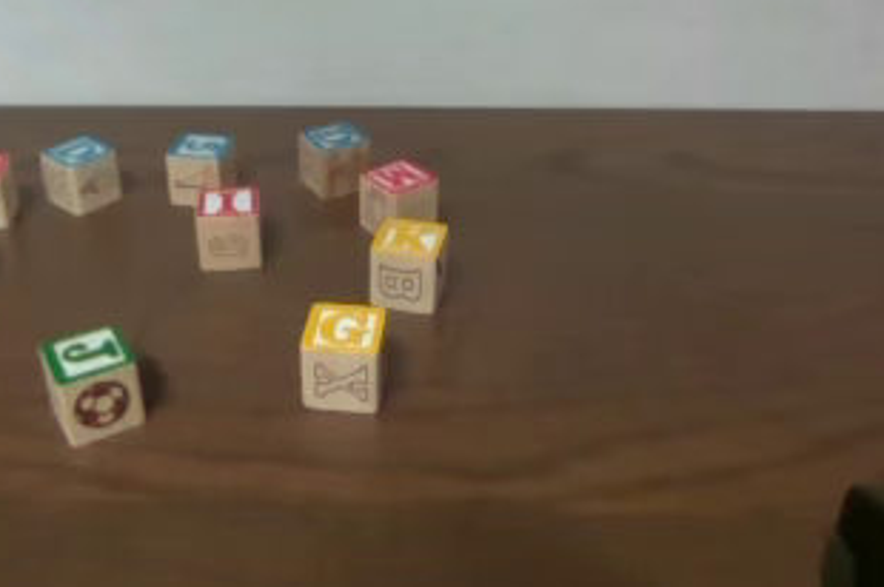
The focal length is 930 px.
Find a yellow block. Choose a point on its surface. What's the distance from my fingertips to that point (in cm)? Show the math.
Where the fingertips would meet: pixel (339, 586), depth ~ 9.5 cm
Yellow block: pixel (340, 323), depth ~ 35.7 cm
Ahead = object depth - fingertip depth = 35.7 - 9.5 = 26.2 cm
Right of the fingertips ~ 0.0 cm
Down from the fingertips ~ -0.5 cm
Distance = sqrt(ahead**2 + right**2 + down**2) = sqrt(26.2**2 + 0.0**2 + (-0.5)**2) = 26.2 cm
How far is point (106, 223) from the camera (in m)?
0.488
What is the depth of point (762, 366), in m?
0.379
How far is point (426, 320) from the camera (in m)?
0.410
